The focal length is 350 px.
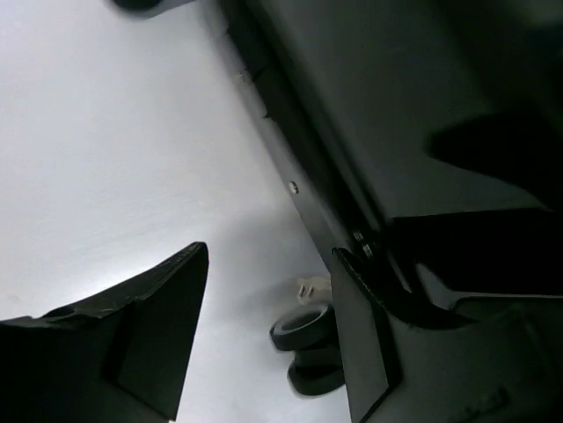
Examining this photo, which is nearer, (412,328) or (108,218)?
(412,328)

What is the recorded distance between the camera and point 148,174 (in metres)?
0.284

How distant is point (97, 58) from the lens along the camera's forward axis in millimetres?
296

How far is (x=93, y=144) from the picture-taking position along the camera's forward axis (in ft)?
0.935

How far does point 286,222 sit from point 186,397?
6.22 inches

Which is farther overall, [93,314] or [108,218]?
[108,218]

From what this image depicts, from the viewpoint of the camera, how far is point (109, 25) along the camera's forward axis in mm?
301

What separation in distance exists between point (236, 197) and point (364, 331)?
0.216 meters

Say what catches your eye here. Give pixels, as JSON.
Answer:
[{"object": "dark shell", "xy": [396, 107]}, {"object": "wheel", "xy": [303, 327]}]

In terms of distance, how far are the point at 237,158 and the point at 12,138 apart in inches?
7.26

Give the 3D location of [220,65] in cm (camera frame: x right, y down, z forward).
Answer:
(-5.3, -13.5, 30.5)

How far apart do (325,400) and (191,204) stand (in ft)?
0.638

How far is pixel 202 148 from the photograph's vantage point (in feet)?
0.955

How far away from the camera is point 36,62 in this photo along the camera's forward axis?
11.42 inches

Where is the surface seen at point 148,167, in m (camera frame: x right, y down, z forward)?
(-0.110, -0.041, 0.285)

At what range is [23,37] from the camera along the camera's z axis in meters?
0.292

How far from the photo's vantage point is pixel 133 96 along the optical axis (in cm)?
29.3

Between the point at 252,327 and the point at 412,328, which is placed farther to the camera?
the point at 252,327
